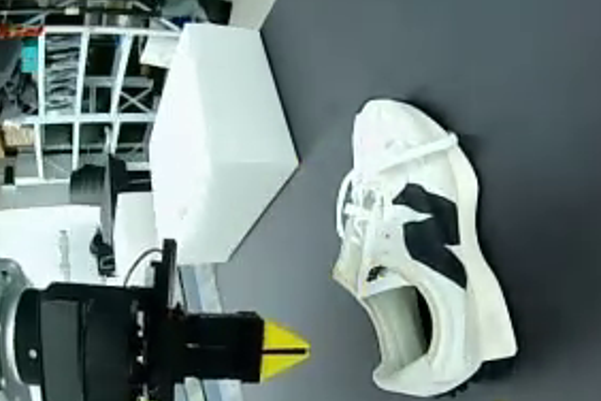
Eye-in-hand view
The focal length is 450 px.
In reality, the shoe is 132 mm wide.
The estimated depth of the shoe from the camera is 349 mm.
